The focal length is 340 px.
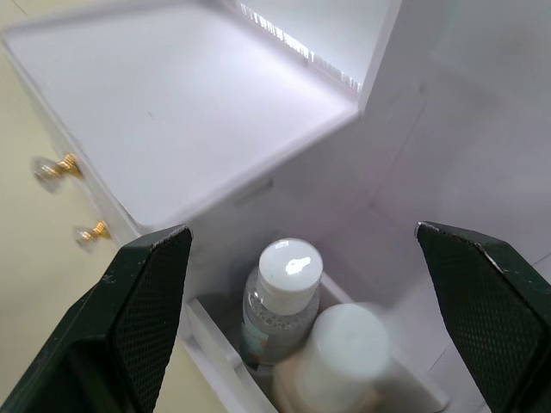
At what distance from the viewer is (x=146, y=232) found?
0.388ft

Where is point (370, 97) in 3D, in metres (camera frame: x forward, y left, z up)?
(0.153, -0.042, 0.047)

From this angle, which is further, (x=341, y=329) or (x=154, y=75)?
(x=154, y=75)

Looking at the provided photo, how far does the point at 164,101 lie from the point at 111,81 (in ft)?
0.102

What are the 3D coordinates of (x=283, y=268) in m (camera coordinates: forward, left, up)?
(0.125, -0.003, -0.025)

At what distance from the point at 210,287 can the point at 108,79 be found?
0.115m

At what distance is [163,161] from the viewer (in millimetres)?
139

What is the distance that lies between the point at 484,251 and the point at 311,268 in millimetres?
63

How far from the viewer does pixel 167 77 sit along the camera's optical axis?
0.575 ft

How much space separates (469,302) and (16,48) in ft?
0.753

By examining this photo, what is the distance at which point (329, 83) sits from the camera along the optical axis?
187 millimetres

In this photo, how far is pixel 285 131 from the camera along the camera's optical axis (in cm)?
15.8

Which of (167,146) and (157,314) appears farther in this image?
(167,146)

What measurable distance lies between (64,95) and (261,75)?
98mm

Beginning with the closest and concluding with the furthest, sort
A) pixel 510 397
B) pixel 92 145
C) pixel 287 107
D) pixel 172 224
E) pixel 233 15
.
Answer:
1. pixel 510 397
2. pixel 172 224
3. pixel 92 145
4. pixel 287 107
5. pixel 233 15

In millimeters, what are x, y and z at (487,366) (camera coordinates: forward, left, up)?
(70, -44, -34)

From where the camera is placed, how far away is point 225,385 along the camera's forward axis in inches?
7.53

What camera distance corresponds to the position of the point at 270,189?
5.59 inches

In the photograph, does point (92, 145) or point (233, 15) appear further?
point (233, 15)

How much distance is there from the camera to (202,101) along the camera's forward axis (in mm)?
166

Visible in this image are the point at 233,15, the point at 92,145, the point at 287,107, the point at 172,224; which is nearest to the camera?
the point at 172,224

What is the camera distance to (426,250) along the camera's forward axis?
0.098 metres
